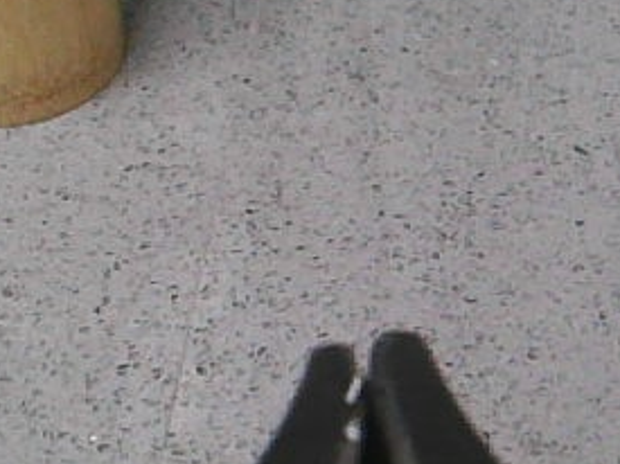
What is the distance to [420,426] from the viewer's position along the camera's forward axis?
0.094 m

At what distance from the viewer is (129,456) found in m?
0.307

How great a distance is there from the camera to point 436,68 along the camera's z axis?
1.337ft

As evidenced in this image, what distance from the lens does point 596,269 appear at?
34.8 cm

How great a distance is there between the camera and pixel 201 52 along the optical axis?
16.20 inches

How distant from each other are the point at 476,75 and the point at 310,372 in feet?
1.025

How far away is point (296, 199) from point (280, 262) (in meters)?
0.027

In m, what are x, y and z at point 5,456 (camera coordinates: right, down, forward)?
(-0.080, 0.059, 0.308)

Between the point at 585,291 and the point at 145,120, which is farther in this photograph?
the point at 145,120

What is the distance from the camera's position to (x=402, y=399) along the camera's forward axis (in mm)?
99

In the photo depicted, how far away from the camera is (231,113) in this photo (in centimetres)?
39.1

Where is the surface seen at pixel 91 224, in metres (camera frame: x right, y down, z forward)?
(-0.069, -0.003, 0.358)

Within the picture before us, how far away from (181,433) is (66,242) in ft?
0.256

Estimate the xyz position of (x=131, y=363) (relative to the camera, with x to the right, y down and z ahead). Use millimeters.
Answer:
(-51, 37, 326)

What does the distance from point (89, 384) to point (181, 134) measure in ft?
0.327

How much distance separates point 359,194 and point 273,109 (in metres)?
0.050

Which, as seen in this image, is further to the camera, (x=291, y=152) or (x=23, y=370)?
(x=291, y=152)

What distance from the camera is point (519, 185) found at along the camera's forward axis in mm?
370

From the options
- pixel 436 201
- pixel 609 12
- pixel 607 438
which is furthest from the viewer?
pixel 609 12

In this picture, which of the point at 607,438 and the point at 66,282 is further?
the point at 66,282

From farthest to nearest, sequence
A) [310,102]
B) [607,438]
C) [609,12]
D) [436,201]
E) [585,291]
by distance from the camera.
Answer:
[609,12]
[310,102]
[436,201]
[585,291]
[607,438]

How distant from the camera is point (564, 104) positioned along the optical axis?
0.395 m

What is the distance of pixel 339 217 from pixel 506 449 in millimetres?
93
